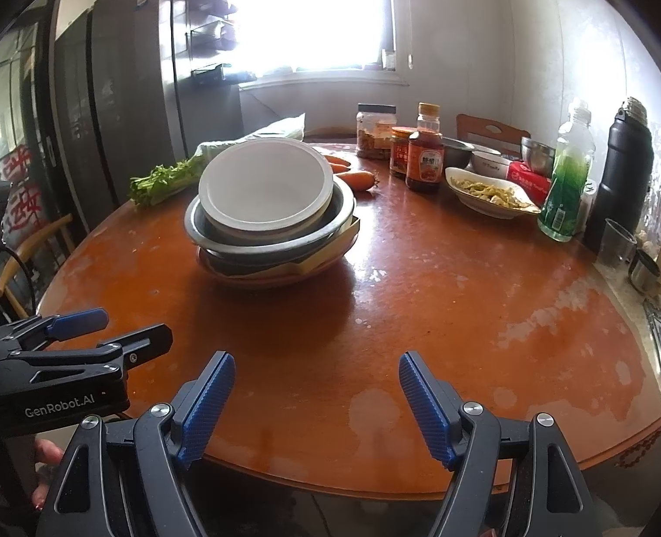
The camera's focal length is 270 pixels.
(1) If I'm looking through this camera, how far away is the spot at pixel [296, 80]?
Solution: 1.196 metres.
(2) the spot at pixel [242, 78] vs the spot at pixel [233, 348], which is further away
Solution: The spot at pixel [242, 78].
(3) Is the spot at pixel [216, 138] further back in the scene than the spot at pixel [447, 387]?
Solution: Yes.
